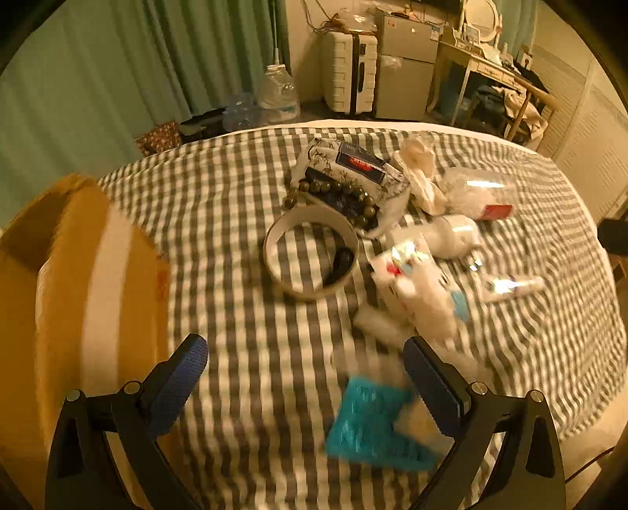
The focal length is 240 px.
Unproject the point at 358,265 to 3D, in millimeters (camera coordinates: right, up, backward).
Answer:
(49, 2, -217)

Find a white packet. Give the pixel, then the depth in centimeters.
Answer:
(420, 290), 15.6 centimeters

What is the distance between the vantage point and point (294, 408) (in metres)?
0.166

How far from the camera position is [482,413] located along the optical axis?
1.96 inches

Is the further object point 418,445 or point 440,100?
point 440,100

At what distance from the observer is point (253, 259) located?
223 millimetres

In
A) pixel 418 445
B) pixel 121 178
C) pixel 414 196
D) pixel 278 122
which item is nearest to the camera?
pixel 418 445

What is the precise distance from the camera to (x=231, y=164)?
26.2cm

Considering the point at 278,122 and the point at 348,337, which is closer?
the point at 348,337

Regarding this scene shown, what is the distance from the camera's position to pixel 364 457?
5.27 inches

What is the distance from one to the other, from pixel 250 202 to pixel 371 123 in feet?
0.760

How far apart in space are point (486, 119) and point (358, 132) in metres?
1.626

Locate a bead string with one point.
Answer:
[337,188]

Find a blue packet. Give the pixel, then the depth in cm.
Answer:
[369, 424], 15.1 cm

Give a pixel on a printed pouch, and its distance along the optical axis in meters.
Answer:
[353, 165], 0.213 meters

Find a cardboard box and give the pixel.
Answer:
(79, 275)

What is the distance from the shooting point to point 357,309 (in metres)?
0.201

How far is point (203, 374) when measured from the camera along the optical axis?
17.9 cm

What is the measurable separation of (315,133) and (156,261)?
0.243 m

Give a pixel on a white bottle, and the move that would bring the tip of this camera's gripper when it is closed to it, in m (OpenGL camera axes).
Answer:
(448,235), offset (0.132, 0.064, -0.062)

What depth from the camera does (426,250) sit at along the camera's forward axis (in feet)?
0.631

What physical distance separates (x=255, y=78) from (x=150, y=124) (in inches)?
31.47

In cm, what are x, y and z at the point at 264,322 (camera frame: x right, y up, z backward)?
(-3.5, -4.7, -19.9)
